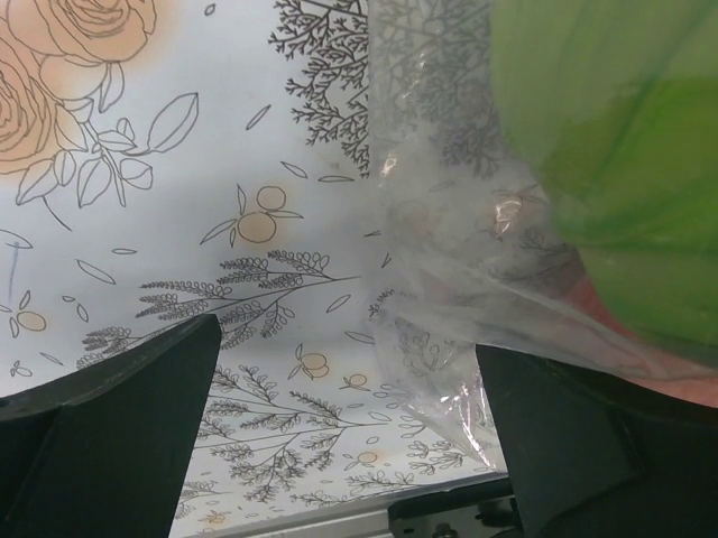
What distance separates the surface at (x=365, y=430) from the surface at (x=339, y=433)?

0.011m

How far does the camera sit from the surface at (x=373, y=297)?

0.151m

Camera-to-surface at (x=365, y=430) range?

0.195m

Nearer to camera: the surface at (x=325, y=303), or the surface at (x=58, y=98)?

the surface at (x=58, y=98)

